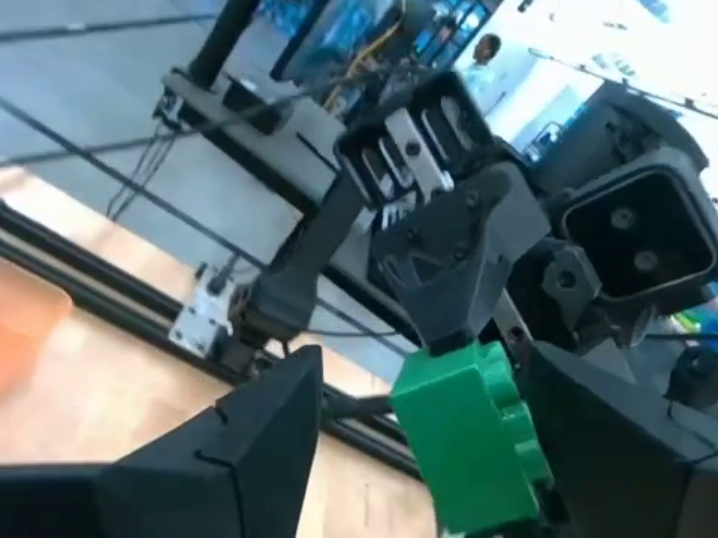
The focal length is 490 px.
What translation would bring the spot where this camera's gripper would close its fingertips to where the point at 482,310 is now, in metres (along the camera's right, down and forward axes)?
(0.018, -0.009, 0.016)

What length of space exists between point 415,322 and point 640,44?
4.70m

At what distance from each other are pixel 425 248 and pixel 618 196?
0.252ft

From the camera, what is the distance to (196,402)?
1.872 feet

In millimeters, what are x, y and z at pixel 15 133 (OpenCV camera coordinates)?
(-1421, -560, 2039)

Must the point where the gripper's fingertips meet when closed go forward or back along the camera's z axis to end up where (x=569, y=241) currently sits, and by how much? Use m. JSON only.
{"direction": "forward", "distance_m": 0.080}

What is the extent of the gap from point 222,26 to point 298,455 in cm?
95.8

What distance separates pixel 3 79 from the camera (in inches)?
88.13

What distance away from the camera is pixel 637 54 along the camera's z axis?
12.678 ft

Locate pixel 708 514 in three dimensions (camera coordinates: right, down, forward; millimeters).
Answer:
(39, 28, 52)

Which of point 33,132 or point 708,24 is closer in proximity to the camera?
point 33,132

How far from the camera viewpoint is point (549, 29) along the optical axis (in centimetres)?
420.2

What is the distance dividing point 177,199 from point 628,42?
12.323 feet

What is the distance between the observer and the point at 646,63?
3.83m

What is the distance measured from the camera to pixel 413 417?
3.94 inches

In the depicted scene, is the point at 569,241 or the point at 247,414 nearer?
the point at 247,414

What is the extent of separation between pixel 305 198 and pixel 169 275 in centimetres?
29.5

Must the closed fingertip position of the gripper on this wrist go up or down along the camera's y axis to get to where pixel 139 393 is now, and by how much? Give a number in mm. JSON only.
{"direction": "down", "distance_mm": 116}

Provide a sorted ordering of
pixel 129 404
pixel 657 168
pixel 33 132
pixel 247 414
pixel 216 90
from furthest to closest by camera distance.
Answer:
1. pixel 33 132
2. pixel 216 90
3. pixel 129 404
4. pixel 657 168
5. pixel 247 414

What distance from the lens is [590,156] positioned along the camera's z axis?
232 mm

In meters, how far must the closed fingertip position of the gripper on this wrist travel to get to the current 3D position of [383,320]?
0.85

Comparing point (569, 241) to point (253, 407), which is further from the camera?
point (569, 241)

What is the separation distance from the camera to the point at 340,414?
649 mm

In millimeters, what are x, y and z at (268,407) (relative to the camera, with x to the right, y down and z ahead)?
(-14, 21, 74)

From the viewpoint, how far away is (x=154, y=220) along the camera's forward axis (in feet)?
7.13

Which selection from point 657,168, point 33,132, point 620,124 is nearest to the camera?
point 657,168

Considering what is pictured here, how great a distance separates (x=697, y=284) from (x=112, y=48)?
12.592ft
